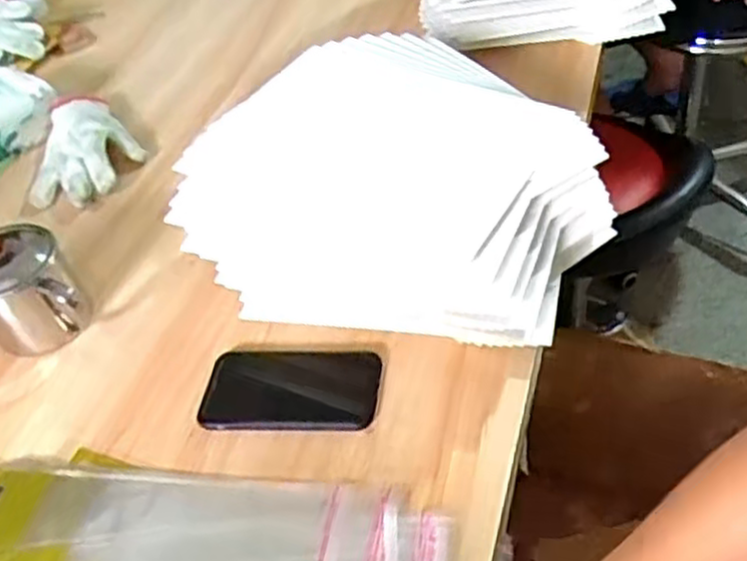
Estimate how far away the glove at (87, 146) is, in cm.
84.0
